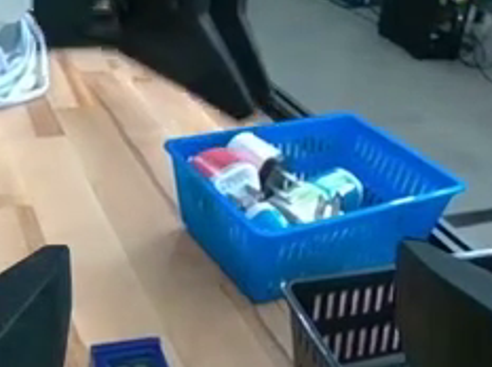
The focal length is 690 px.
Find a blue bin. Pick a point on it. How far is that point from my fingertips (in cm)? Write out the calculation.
Where the fingertips would meet: at (250, 285), depth ≈ 10.9 cm
Blue bin: at (334, 245), depth ≈ 37.9 cm
Forward = object depth − fingertip depth = 37.9 − 10.9 = 27.0 cm
Right of the fingertips ≈ 7.3 cm
Down from the fingertips ≈ 2.4 cm
Distance = √(forward² + right² + down²) = √(27.0² + 7.3² + 2.4²) = 28.1 cm
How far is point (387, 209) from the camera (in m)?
0.384
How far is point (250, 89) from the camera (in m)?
0.386
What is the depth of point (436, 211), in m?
0.405
